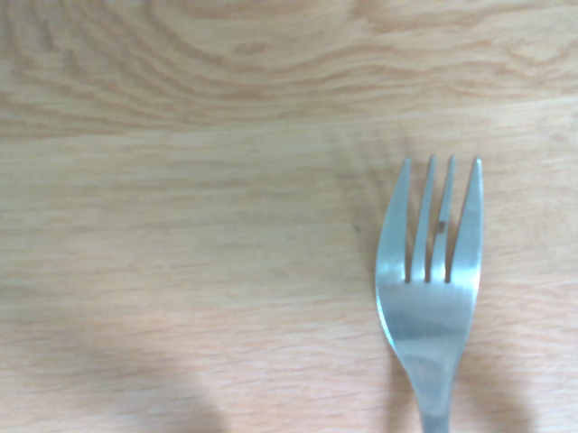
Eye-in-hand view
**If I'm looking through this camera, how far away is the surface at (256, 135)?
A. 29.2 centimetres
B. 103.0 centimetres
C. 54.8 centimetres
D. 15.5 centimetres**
D

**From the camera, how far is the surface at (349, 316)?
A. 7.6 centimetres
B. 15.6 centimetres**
B

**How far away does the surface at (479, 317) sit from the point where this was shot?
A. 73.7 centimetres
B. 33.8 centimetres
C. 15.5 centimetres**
C

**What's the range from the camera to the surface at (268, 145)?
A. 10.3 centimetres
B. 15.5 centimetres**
B

